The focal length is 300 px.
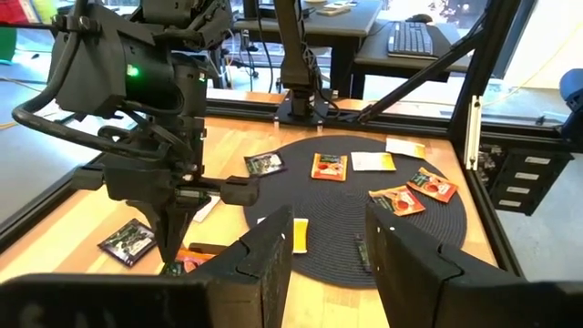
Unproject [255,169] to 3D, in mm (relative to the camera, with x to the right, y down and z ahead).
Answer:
(-78, 4, 598)

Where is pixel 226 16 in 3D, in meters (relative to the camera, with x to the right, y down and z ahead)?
(-0.068, -0.151, 0.295)

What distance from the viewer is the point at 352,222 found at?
18.87 inches

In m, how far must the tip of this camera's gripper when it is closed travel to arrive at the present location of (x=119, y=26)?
0.221

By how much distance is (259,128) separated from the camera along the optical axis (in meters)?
0.735

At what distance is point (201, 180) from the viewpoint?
30.2cm

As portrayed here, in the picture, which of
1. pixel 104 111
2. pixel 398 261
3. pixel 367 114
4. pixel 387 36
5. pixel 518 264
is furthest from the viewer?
pixel 387 36

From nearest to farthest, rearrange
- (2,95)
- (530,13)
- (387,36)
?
(387,36)
(530,13)
(2,95)

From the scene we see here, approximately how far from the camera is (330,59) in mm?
1022

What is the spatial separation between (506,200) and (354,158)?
1.396ft

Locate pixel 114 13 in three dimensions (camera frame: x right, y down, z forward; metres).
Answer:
(-0.137, -0.117, 0.221)

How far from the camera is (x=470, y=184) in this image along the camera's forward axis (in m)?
0.561

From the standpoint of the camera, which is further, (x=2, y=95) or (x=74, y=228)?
(x=2, y=95)

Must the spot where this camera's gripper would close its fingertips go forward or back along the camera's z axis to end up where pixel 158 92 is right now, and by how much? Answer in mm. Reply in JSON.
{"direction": "forward", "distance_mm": 145}

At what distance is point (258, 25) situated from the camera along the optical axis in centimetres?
105.3

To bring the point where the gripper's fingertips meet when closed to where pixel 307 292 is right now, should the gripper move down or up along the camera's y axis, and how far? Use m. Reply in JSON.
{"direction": "down", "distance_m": 0.146}

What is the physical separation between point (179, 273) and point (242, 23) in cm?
98.8

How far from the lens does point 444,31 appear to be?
3.785 feet

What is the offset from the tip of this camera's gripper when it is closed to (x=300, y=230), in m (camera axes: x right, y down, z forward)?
(-0.001, 0.080, 0.354)

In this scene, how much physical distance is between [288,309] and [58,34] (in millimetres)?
360

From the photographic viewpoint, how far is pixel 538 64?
8.670ft

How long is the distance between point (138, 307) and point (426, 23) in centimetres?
152.4

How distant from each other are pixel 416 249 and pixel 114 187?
256 mm

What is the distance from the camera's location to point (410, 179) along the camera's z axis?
1.840ft

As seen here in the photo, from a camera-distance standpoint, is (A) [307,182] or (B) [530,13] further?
(B) [530,13]

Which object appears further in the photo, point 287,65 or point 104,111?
point 287,65

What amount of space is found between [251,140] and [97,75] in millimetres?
481
